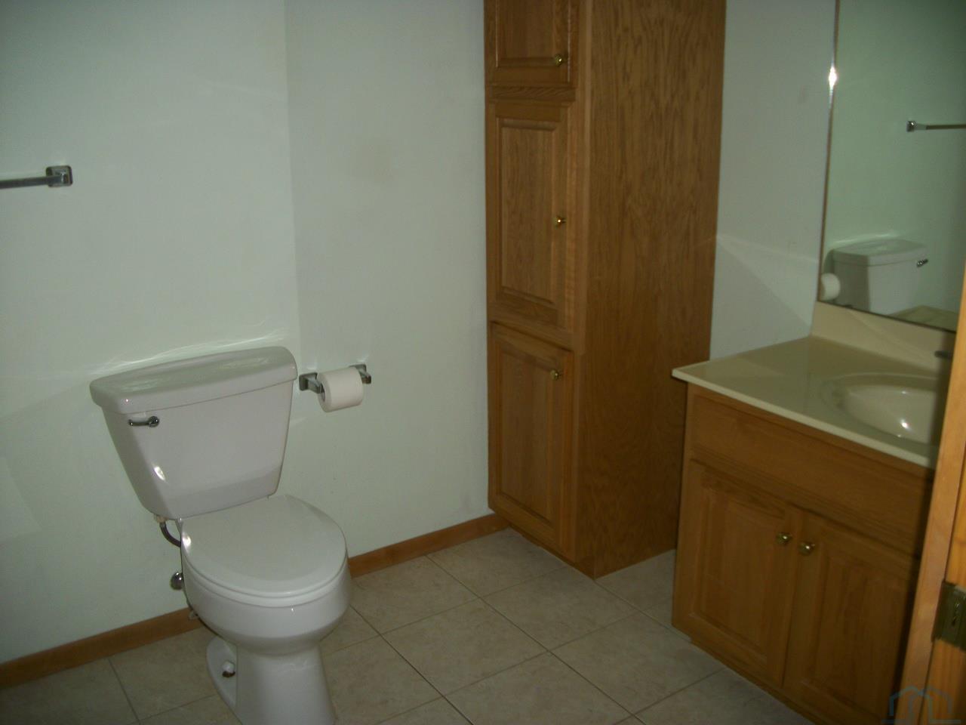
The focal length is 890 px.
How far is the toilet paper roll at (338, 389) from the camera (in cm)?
256.6
